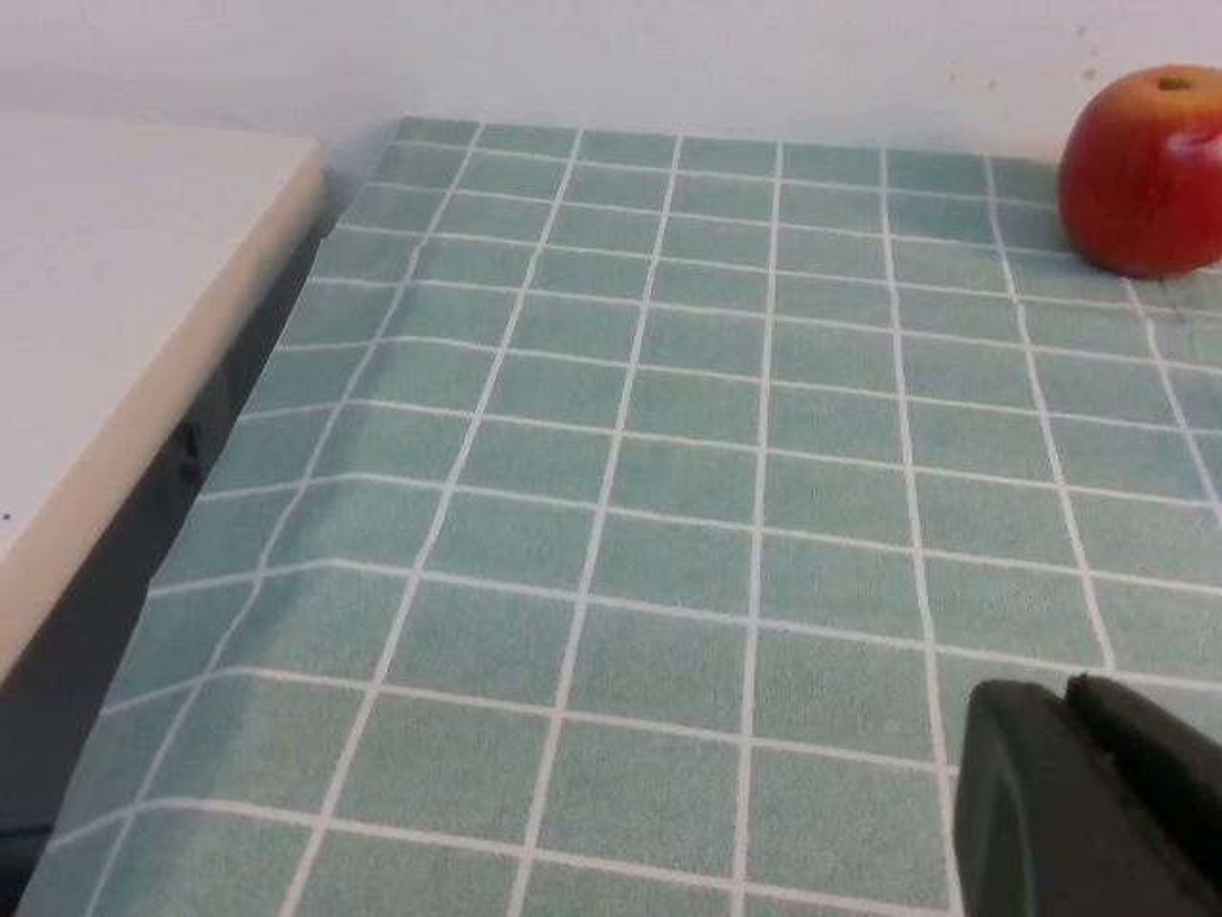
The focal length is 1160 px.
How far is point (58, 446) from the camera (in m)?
0.40
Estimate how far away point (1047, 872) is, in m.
0.08
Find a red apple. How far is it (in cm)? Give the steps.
Location: (1150, 172)
Opposite edges: (1139, 71), (1139, 276)
Apparent size = 276 − 71 = 205 px
True size ≈ 8.6 cm
Depth = focal length × true size ÷ apparent size = 1160 × 8.6 ÷ 205 = 48.7 cm
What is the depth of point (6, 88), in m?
0.63
